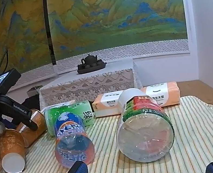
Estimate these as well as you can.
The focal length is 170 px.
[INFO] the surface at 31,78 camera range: 76.6 in
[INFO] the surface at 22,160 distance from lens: 11.0 in
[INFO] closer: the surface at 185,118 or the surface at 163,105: the surface at 185,118
